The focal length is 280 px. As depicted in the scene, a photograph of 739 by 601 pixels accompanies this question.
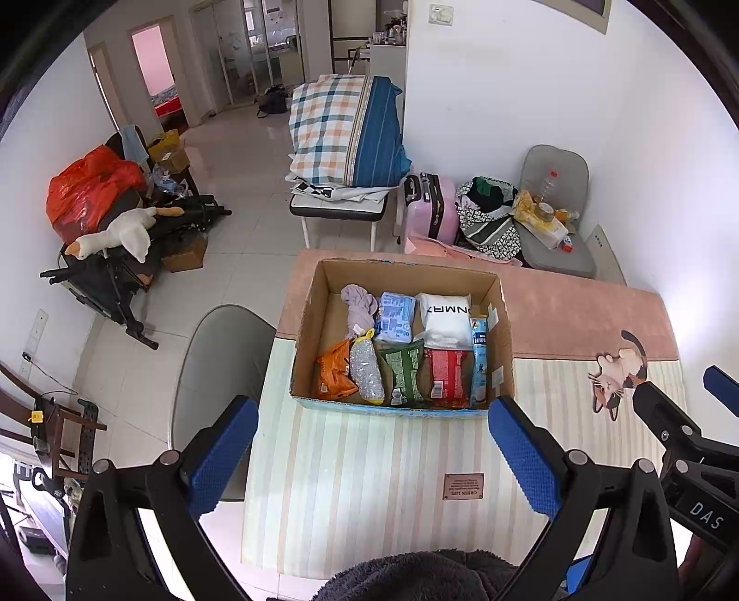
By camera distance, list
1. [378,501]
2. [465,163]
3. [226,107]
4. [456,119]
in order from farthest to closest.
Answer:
[226,107]
[465,163]
[456,119]
[378,501]

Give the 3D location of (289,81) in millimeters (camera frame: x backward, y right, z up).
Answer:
(-2882, -1141, 3268)

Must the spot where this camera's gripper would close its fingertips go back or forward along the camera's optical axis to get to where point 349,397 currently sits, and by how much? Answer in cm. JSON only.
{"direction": "forward", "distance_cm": 35.2}

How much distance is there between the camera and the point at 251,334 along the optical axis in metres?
0.541

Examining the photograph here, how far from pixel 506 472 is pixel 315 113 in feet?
4.558

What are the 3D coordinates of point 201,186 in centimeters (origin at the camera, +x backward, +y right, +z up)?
(-204.0, -152.1, 114.3)

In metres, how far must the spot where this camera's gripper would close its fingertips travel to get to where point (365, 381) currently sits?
0.339

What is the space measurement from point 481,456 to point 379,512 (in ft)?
0.667

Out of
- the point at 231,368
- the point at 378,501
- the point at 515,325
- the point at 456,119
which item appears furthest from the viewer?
the point at 456,119

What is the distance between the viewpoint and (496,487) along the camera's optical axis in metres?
0.400

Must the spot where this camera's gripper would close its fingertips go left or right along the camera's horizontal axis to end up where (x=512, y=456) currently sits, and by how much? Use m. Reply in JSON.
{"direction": "right", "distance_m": 0.053}

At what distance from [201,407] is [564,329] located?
0.754 m

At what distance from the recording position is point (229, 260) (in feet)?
5.165

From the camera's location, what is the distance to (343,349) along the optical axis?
1.568 ft

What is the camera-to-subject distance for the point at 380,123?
39.89 inches

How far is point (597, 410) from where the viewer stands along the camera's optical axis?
449 mm

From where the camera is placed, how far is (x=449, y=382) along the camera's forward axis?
455mm

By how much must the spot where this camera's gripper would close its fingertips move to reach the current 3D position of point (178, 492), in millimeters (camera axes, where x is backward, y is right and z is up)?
(78, -52, -14)

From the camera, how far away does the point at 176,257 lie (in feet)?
4.836

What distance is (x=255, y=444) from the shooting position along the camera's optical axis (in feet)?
1.454

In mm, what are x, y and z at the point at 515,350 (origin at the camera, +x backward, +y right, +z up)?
(-528, 300, -77)

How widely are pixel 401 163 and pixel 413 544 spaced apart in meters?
1.262

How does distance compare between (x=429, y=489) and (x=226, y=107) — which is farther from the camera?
(x=226, y=107)

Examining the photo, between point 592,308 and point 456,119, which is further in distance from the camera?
point 456,119

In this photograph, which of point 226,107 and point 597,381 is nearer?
point 597,381

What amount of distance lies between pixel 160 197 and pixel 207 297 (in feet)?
2.604

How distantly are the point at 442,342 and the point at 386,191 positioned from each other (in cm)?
89.6
